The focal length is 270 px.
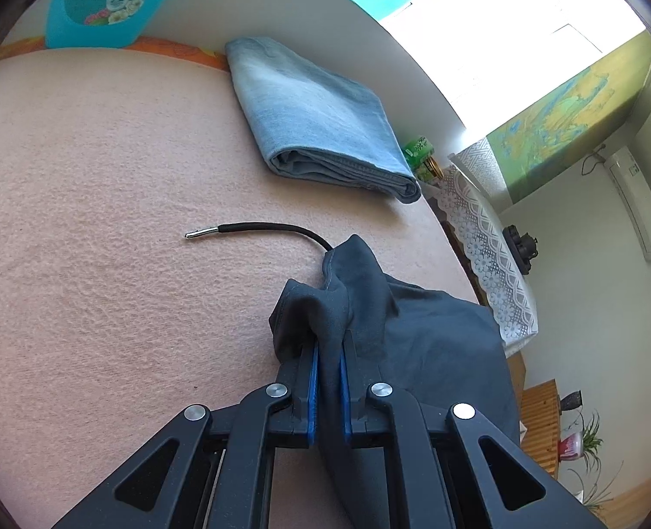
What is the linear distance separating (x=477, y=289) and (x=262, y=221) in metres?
0.91

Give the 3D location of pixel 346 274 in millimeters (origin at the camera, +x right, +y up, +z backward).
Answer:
(13, -6, -163)

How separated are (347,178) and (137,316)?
0.23m

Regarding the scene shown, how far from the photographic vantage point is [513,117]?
1.933ft

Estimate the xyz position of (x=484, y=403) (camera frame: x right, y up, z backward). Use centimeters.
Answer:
(12.3, -10.7, -15.9)

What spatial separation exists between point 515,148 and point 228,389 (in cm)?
120.5

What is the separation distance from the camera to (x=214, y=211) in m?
0.15

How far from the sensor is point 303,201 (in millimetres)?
222

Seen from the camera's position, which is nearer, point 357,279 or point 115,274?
point 115,274

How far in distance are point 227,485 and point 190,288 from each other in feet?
0.33

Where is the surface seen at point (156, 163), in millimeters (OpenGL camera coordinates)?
(-110, 66, -138)

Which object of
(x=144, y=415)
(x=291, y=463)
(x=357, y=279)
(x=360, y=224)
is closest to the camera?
(x=144, y=415)

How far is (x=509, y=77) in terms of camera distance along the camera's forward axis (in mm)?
473

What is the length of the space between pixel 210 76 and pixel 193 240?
22.6cm

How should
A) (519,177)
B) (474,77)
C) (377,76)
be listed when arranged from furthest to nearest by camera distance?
(519,177) > (474,77) > (377,76)

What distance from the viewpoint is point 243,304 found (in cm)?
14.0

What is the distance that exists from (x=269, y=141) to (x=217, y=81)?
0.449 ft

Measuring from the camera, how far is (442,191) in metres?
0.92

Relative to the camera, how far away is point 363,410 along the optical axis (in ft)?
0.23

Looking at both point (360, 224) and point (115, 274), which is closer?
point (115, 274)

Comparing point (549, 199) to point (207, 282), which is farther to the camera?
point (549, 199)

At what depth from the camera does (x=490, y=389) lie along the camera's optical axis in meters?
0.17

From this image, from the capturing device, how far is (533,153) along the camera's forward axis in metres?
0.90
